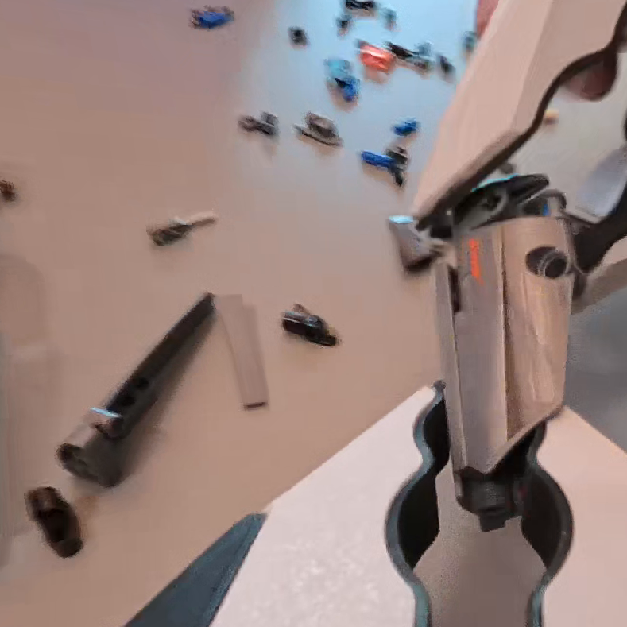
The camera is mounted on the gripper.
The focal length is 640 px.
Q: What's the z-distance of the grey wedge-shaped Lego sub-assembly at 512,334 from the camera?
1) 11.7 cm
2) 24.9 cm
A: 1) 11.7 cm
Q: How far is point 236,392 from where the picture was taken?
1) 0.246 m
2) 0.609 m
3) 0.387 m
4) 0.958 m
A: 1) 0.246 m
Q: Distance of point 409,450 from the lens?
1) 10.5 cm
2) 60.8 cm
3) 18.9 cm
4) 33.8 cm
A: 1) 10.5 cm
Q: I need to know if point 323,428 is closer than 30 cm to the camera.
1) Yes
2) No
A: 1) Yes
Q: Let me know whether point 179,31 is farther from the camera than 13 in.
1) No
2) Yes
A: 2) Yes
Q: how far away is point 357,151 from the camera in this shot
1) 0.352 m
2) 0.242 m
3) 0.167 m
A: 1) 0.352 m
